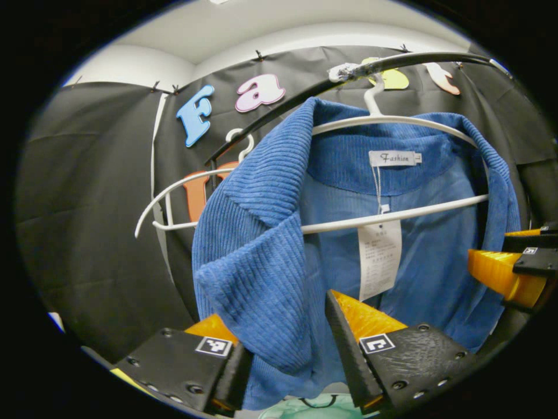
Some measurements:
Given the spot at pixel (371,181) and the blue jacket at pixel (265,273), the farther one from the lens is the spot at pixel (371,181).
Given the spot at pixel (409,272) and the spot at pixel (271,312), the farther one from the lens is the spot at pixel (409,272).
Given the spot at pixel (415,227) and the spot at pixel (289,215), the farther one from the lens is the spot at pixel (415,227).
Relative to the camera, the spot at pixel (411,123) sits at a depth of 11.2 centimetres.
